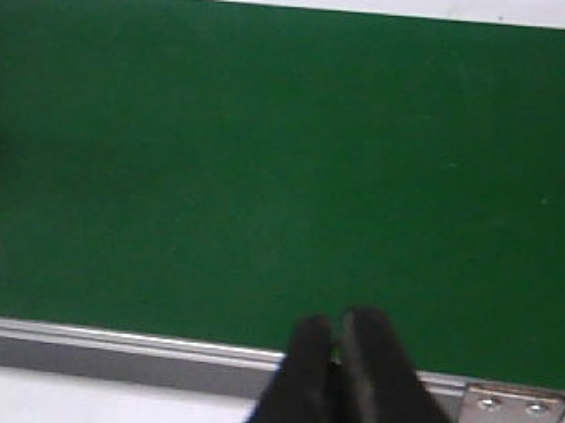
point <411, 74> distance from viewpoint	339 millimetres
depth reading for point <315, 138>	332 millimetres
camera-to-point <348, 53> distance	347 millimetres
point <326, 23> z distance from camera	354 millimetres
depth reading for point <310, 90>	342 millimetres
